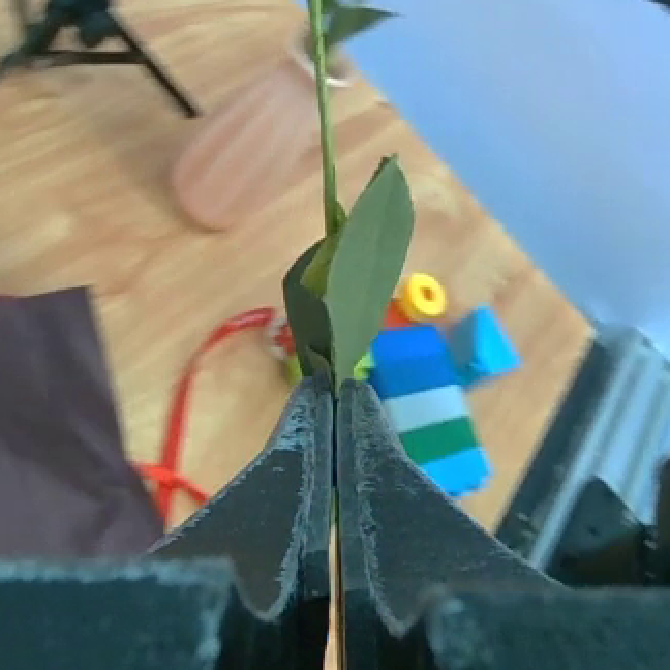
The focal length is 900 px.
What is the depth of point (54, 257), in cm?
45.2
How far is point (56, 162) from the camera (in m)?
0.486
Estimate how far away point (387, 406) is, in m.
0.486
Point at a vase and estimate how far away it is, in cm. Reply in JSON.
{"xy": [240, 160], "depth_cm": 48.5}
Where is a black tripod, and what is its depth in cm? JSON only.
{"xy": [81, 5], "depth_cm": 46.4}
